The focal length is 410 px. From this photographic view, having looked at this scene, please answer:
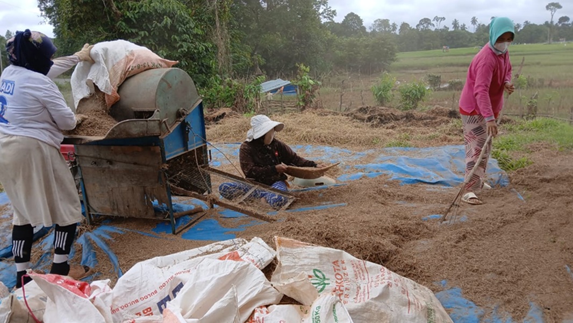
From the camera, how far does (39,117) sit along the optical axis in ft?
8.93

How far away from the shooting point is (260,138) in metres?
4.24

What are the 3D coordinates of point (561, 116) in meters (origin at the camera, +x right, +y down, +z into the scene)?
(5.70, -0.93, 8.48)

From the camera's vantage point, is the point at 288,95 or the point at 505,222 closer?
the point at 505,222

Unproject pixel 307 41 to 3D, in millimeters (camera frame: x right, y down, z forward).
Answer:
(1196, -6769, 23062)

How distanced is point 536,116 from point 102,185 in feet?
28.6

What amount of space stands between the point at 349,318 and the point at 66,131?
2729mm

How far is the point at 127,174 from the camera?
365cm

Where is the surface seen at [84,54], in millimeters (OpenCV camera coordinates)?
(-1739, -917, 3518)

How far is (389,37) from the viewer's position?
89.5 feet

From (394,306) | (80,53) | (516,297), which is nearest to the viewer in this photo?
(394,306)

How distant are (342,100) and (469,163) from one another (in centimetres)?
968

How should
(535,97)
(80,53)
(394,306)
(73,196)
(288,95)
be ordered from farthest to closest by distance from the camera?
(288,95) > (535,97) > (80,53) > (73,196) > (394,306)

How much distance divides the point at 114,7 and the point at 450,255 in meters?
10.8

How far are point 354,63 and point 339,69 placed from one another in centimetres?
110

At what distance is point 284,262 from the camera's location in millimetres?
2137

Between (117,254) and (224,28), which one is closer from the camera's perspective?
(117,254)

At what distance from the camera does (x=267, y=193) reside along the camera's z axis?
13.5 ft

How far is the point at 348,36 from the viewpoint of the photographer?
34.8 metres

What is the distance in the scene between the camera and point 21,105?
2.65 metres

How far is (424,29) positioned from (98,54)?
34.8m

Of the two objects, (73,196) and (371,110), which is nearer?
(73,196)

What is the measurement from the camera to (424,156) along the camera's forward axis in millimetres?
5922
